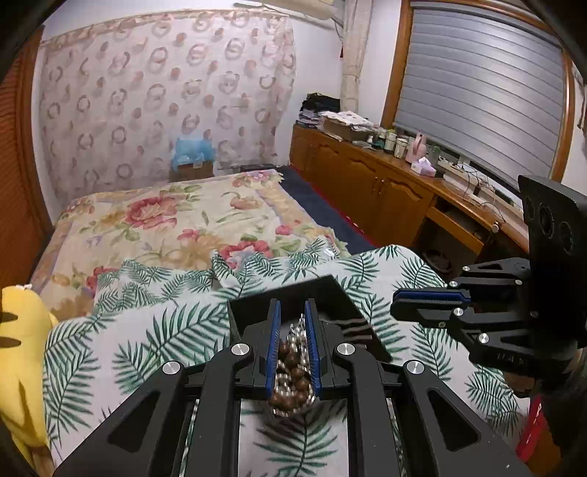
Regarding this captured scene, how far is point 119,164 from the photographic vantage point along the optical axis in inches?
53.27

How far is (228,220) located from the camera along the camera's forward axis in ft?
3.056

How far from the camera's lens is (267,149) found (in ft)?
6.578

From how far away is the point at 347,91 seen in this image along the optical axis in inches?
65.07

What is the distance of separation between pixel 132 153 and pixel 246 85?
1.112 m

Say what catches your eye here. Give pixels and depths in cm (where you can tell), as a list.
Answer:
- yellow plush toy [18,349]
- floral bed [165,220]: 86.5 cm
- black open jewelry box [330,294]: 26.8 cm
- palm-leaf cloth [147,330]: 21.9 cm
- brown wooden bead strand [290,371]

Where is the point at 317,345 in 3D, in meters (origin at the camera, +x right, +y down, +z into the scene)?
(0.010, 0.039, 0.085)

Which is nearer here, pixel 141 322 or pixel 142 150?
pixel 141 322

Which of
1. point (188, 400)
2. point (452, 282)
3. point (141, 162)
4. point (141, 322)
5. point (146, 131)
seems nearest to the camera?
point (188, 400)

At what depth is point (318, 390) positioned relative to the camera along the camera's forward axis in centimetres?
6.7

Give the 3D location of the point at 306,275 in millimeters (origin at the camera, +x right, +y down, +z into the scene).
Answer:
(20, 38, 334)

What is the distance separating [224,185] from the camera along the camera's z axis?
118.0cm

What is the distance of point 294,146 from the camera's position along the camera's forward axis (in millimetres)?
2103

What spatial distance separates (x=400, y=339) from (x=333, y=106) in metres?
2.103

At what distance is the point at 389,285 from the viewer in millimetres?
349

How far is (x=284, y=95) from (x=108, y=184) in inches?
69.34

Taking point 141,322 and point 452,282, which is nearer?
point 452,282

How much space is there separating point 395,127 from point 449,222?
108.1cm
